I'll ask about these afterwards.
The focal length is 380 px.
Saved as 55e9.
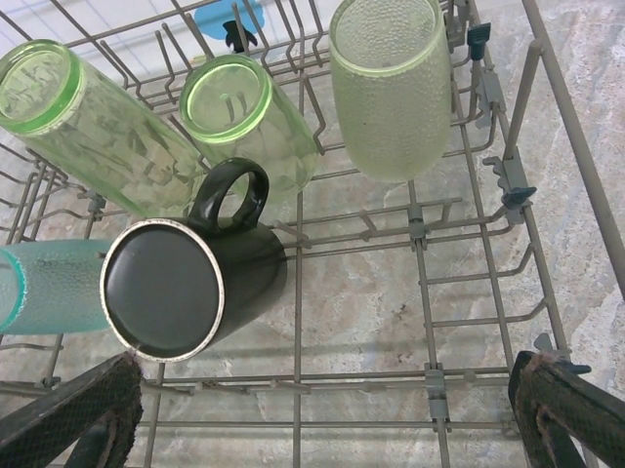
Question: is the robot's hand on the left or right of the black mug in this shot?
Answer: right

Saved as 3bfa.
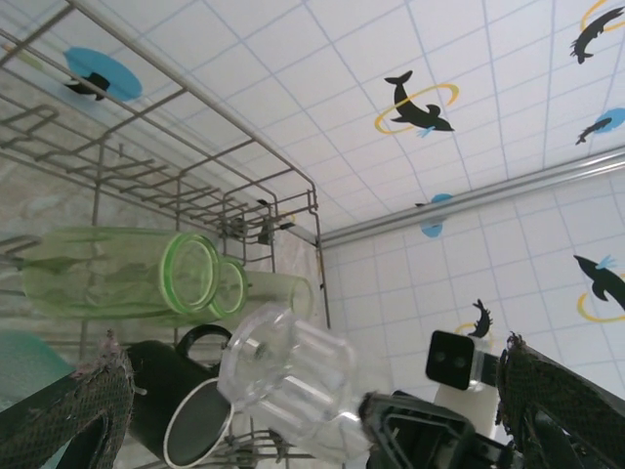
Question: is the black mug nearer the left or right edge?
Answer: left

